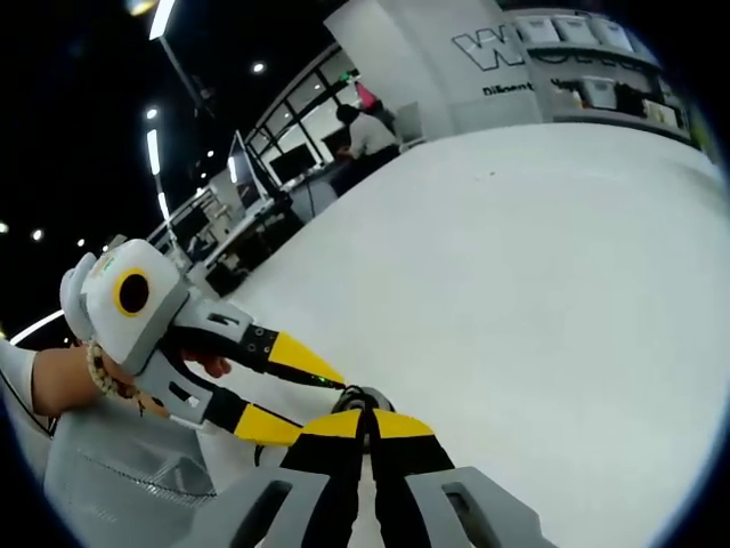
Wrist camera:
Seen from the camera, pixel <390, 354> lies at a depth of 18.5 cm.
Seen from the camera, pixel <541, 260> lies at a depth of 17.3 cm.
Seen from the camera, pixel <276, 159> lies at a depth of 214.6 cm.
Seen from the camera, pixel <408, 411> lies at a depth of 14.1 cm.
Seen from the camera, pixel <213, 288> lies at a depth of 303.9 cm.
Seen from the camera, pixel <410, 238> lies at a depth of 31.0 cm.
